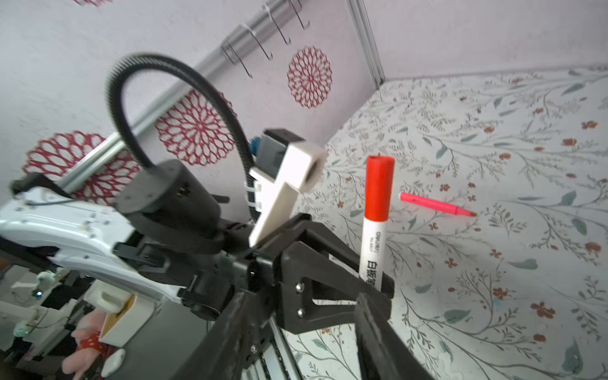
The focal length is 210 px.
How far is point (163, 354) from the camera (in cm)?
50.0
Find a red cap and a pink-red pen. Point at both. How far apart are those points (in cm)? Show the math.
Red cap: at (381, 164), depth ≈ 12.8 cm
Pink-red pen: at (425, 202), depth ≈ 37.9 cm
Gap in the image plane ≈ 17.8 cm
Depth gap = 37.9 − 12.8 = 25.1 cm
Straight-line distance = √(gap in the image plane² + depth gap²) = √(17.8² + 25.1²) = 30.8 cm
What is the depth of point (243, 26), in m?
0.542
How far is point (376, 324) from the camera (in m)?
0.074
